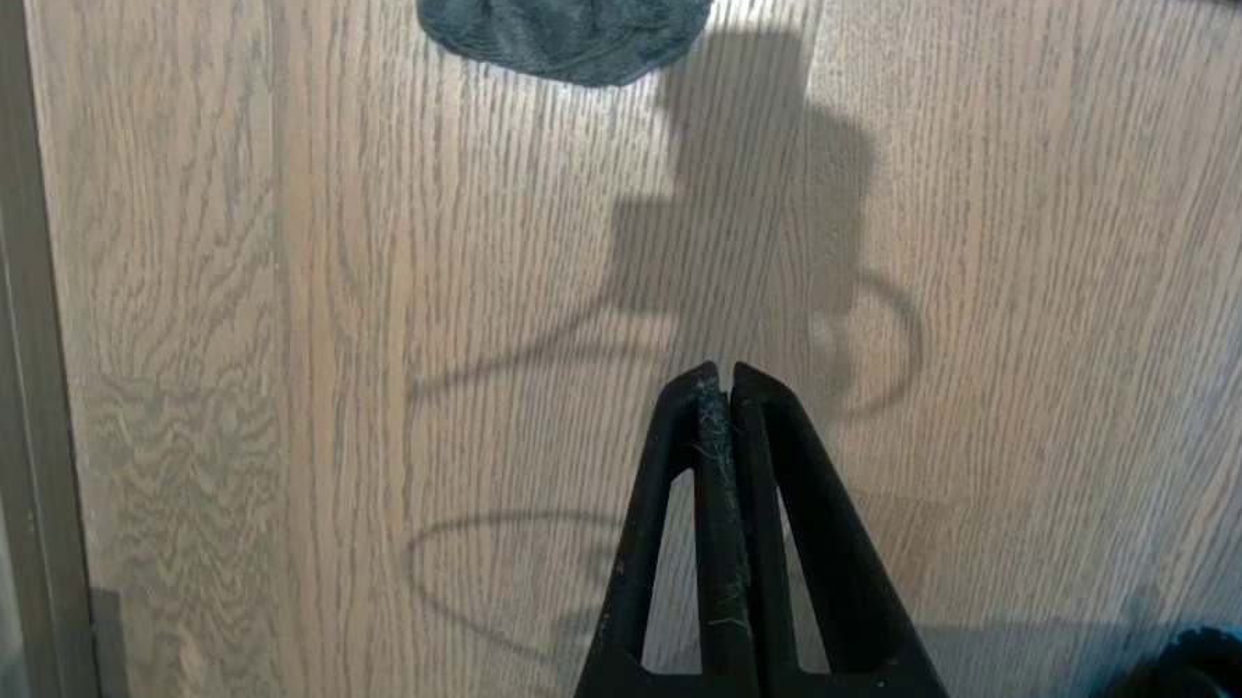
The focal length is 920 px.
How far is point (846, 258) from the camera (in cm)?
46.7
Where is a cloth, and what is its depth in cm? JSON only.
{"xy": [562, 0], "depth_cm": 39.6}
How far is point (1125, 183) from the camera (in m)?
0.45
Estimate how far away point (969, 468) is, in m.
0.51
